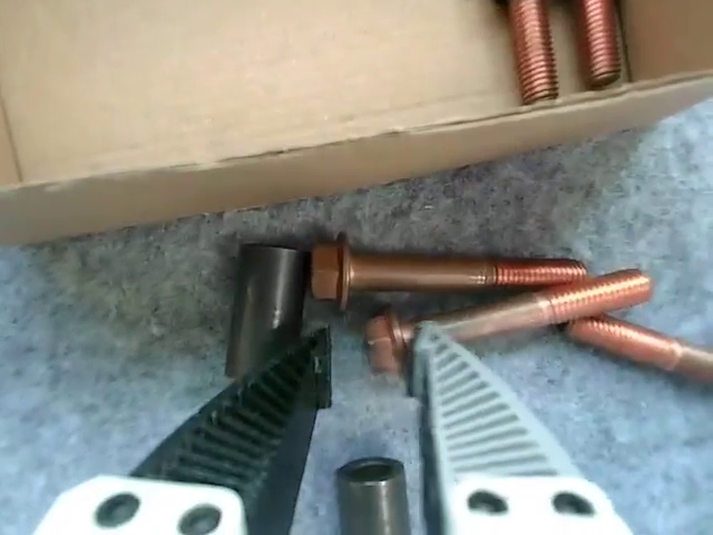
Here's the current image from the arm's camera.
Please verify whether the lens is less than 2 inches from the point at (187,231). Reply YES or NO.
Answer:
NO.
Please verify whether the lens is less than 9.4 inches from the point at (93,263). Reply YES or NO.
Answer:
YES.
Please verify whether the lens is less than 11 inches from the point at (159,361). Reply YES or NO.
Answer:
YES.
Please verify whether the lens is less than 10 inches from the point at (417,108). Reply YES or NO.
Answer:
YES.
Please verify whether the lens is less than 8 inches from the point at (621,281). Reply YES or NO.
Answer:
YES.
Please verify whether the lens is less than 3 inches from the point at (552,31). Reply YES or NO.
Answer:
NO.
